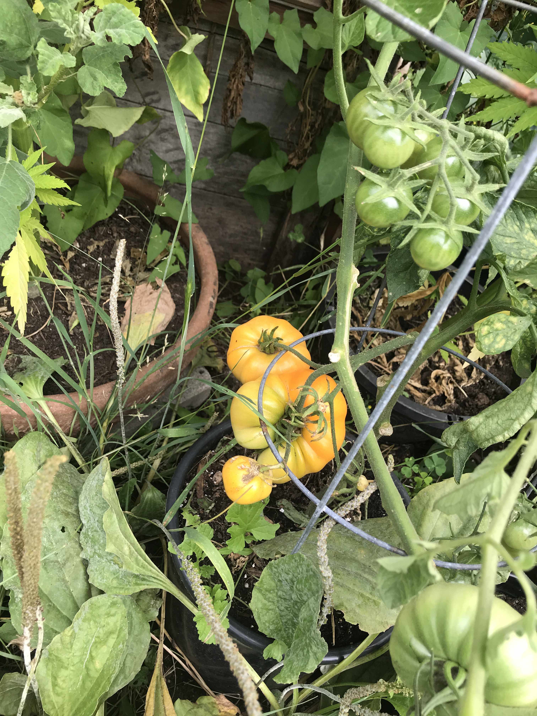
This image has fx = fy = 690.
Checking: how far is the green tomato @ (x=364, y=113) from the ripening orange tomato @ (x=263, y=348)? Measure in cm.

27.6 centimetres

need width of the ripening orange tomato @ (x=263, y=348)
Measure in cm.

7.7 centimetres

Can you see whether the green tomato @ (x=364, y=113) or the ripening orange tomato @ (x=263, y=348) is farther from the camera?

the ripening orange tomato

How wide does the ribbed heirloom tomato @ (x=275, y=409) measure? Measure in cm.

10.7 centimetres

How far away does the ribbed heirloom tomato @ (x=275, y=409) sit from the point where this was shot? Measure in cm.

62.9 centimetres

